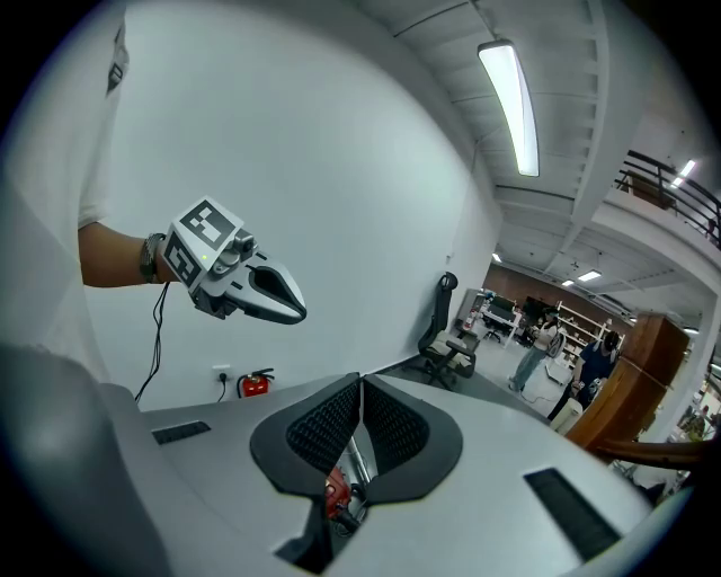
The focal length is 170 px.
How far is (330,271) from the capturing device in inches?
34.07

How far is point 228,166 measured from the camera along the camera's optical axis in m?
0.436

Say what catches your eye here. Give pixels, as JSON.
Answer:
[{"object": "red vacuum", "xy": [335, 490]}]

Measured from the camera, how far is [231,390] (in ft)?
2.342

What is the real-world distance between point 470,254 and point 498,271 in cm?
490.0

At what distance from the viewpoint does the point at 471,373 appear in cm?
125.1

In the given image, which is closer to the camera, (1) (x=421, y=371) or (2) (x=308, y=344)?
(2) (x=308, y=344)

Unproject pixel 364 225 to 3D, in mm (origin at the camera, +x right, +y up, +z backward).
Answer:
(9, 346, -882)

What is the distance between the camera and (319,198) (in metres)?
0.691

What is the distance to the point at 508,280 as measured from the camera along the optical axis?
16.455 feet

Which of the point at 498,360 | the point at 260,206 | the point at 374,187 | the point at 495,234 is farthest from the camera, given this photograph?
the point at 498,360

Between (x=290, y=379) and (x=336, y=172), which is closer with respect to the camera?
(x=336, y=172)

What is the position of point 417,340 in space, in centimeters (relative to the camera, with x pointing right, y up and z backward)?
(62.0, -57.3, -184.2)

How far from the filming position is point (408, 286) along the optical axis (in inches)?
52.33

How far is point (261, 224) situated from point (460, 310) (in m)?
2.687

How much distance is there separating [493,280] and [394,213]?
6.343m

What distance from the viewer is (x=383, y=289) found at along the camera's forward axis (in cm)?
116.1

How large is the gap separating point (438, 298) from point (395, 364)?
0.841m
